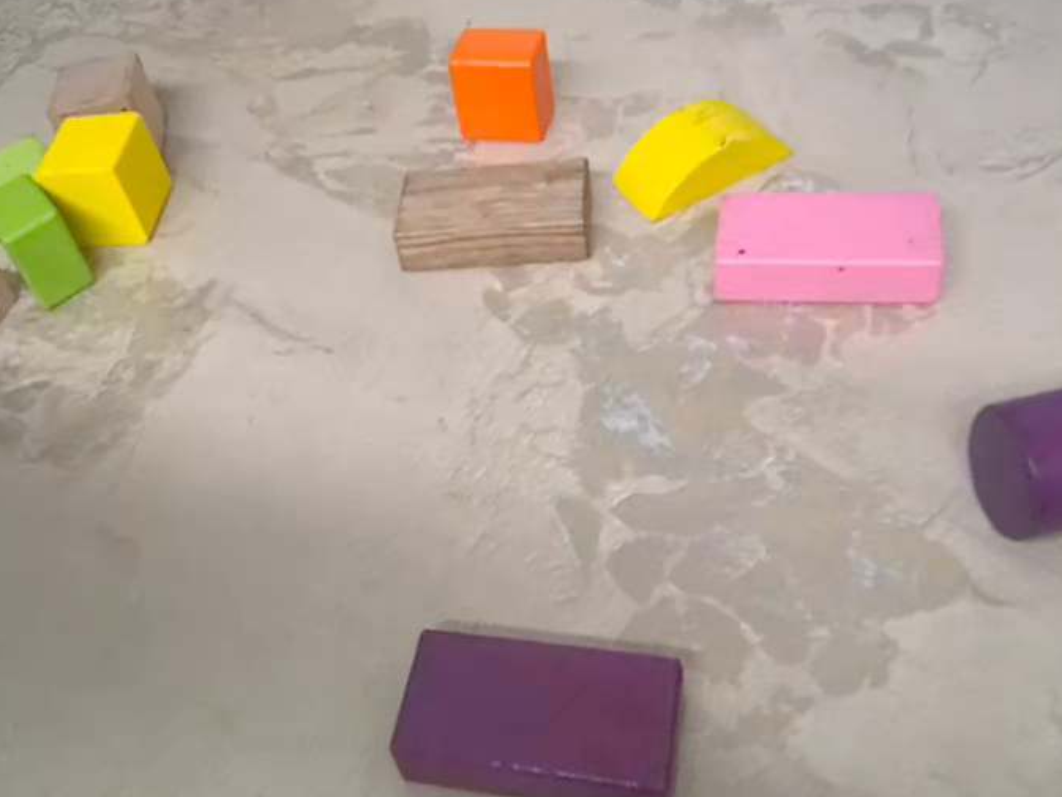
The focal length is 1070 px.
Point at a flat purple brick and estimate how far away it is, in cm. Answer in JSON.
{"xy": [537, 722], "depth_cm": 22.5}
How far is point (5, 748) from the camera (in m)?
0.26
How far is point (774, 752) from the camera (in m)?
0.23
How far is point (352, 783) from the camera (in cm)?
24.0
